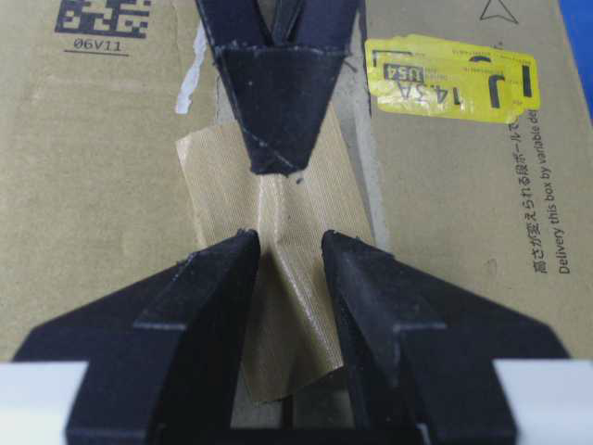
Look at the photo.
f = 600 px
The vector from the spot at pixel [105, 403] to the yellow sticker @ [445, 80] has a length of 16.9 cm.
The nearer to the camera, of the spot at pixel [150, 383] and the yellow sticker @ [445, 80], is the spot at pixel [150, 383].
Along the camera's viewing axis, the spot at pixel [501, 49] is 21.9 cm out.
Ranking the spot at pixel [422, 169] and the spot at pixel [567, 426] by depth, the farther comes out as the spot at pixel [422, 169].
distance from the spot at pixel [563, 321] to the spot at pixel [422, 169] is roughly 6.2 cm
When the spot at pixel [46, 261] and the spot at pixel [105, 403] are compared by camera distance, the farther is the spot at pixel [46, 261].
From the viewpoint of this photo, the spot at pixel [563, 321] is 17.9 cm away.
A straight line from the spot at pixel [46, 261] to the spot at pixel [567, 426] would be 14.0 cm long.
